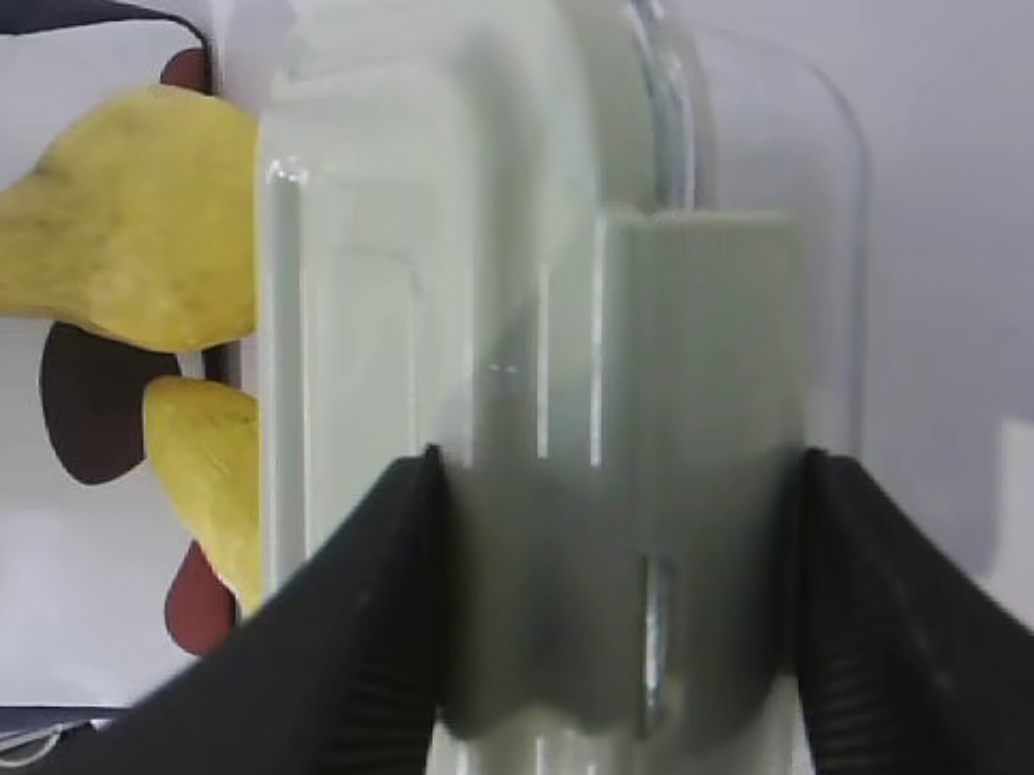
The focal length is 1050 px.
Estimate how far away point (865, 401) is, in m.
0.16
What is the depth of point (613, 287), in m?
0.10
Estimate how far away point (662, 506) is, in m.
0.10
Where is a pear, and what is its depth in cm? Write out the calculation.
Location: (123, 240)
Edge pixels: (96, 332), (99, 105)
Size in the image = sqrt((99 - 96)^2 + (332 - 105)^2) = 227 px
Actual size: about 6.3 cm
Distance from the camera = focal length * actual size / size in the image = 1050 * 6.3 / 227 = 29.1 cm
